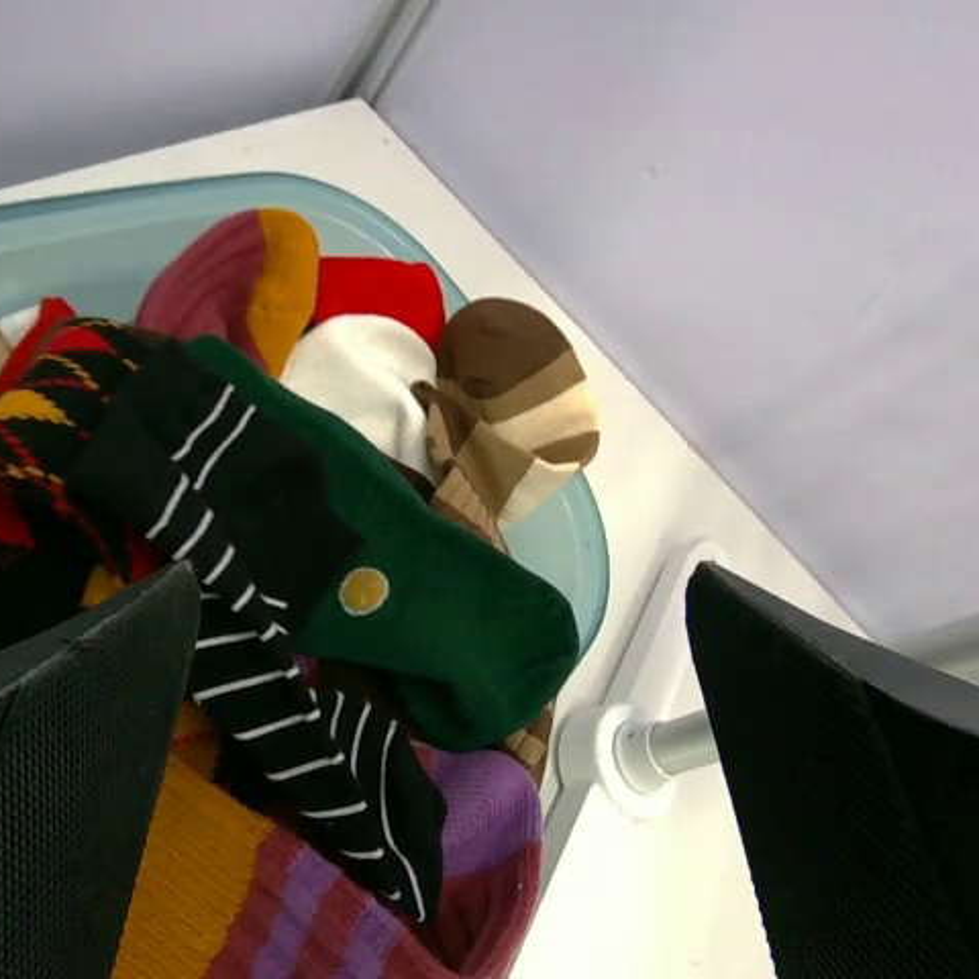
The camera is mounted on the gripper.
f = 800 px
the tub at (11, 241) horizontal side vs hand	left
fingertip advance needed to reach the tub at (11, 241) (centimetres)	14.9
